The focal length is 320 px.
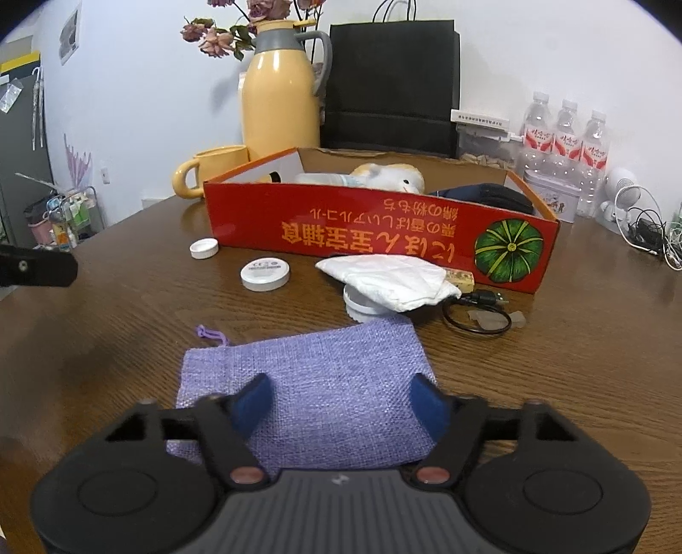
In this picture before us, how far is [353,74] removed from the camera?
0.480 m

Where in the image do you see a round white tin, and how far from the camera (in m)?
(264,275), 0.245 m

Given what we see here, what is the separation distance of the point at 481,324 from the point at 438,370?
0.057m

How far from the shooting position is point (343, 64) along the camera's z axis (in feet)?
1.557

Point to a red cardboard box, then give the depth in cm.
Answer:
(384,230), 25.0 cm

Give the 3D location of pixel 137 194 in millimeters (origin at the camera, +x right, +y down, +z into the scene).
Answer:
(-893, -495, 1113)

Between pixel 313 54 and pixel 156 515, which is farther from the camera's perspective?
pixel 313 54

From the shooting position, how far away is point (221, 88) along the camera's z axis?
704 mm

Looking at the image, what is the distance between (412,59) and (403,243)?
41.9 centimetres

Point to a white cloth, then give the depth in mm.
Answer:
(391, 276), 201 mm

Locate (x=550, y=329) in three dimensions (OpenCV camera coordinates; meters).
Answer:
(0.160, 0.017, 0.205)

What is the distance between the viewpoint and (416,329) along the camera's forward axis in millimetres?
207

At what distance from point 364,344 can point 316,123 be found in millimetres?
461

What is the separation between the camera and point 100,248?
33.9 centimetres

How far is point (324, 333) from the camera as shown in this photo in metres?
0.190

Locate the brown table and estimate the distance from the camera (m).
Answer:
(105,341), 0.192 m

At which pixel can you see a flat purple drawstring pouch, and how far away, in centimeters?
(306, 367), 16.9 centimeters

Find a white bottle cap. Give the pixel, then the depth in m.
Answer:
(203, 249), 0.288 m

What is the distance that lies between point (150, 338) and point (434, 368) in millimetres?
193

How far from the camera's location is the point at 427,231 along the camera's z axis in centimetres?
24.0

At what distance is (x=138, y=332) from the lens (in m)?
0.202

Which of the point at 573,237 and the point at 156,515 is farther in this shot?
the point at 573,237

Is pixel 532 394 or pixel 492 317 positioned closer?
pixel 532 394
